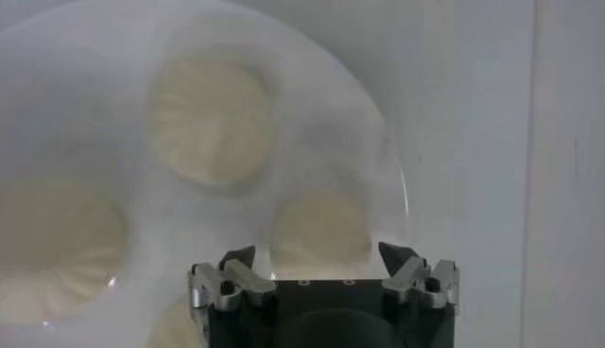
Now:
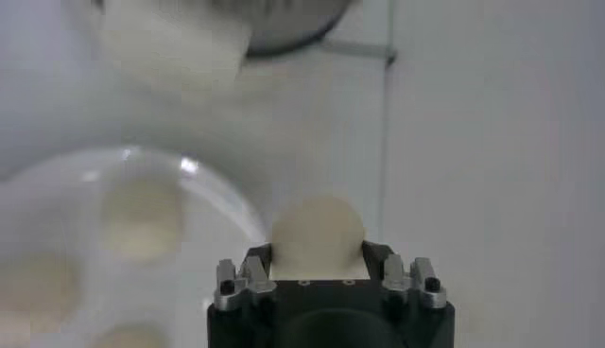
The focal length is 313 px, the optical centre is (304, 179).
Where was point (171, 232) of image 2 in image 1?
[254, 145]
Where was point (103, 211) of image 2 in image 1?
[148, 111]
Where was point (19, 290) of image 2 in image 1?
[39, 238]
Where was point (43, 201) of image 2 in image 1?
[51, 91]
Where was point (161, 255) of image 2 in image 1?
[242, 182]
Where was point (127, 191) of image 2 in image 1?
[181, 77]
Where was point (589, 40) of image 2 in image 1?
out of view
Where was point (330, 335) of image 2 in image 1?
on the gripper
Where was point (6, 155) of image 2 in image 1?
out of view
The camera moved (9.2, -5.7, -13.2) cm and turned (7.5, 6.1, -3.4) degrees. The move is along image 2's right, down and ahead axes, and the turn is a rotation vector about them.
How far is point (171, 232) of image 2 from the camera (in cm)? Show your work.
In image 1: (254, 145)
Lens distortion: small
With the camera's turn undone = (254, 145) rotated by (-7.5, -6.1, 3.4) degrees = (220, 182)
Parallax in y = 182 - 232 = -50 px
Pixels from centre = 182 - 179 = 3 px
Depth = (focal length * move down - pixels from centre * move ahead) / parallax = (313 * (-5.7) - 3 * (-13.2)) / (-50) = (-1784.1 - (-39.6)) / (-50) = -1744.5 / (-50) = 34.9 cm
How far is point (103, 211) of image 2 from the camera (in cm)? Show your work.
In image 1: (148, 111)
Lens distortion: small
With the camera's turn undone = (148, 111) rotated by (-7.5, -6.1, 3.4) degrees = (111, 140)
Parallax in y = 140 - 211 = -71 px
Pixels from centre = 140 - 179 = -39 px
Depth = (focal length * move down - pixels from centre * move ahead) / parallax = (313 * (-5.7) - (-39) * (-13.2)) / (-71) = (-1784.1 - 514.8) / (-71) = -2298.9 / (-71) = 32.4 cm
